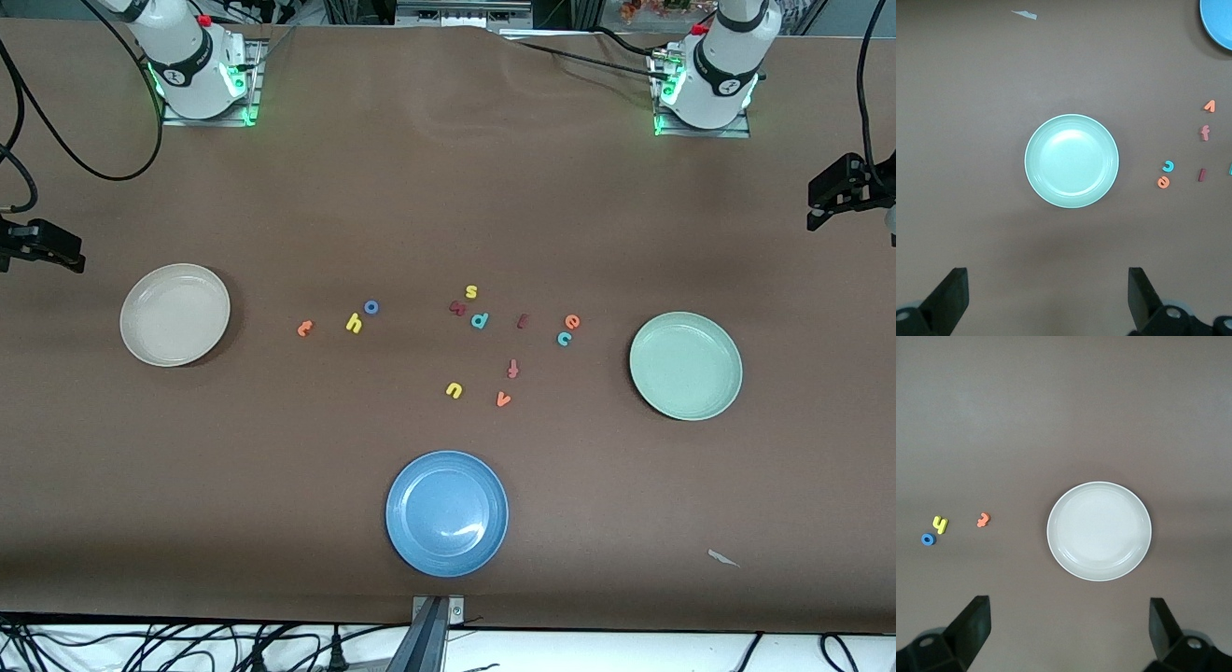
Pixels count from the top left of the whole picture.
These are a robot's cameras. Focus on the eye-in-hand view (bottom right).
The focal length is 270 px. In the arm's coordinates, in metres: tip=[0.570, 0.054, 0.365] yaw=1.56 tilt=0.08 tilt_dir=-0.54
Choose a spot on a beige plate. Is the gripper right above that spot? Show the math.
Beige plate: pixel (1098, 530)
Going straight down, the gripper lands at: (1090, 500)
Error right in the picture: about 0.015 m
Error up in the picture: about -0.058 m
Picture right, in the arm's axes = (cos(yaw), sin(yaw)) = (cos(1.56), sin(1.56)) = (0.011, 1.000)
Picture up, in the arm's axes = (-sin(yaw), cos(yaw)) = (-1.000, 0.011)
Move = error right * picture right + error up * picture up = 0.015 * (0.011, 1.000) + (-0.058) * (-1.000, 0.011) = (0.058, 0.014) m
Goal = tip + move = (0.570, 0.054) + (0.058, 0.014) = (0.628, 0.068) m
Length of the move = sqrt(0.058^2 + 0.014^2) = 0.060 m
Lined up (within 0.02 m)? 0.060 >= 0.02, so no
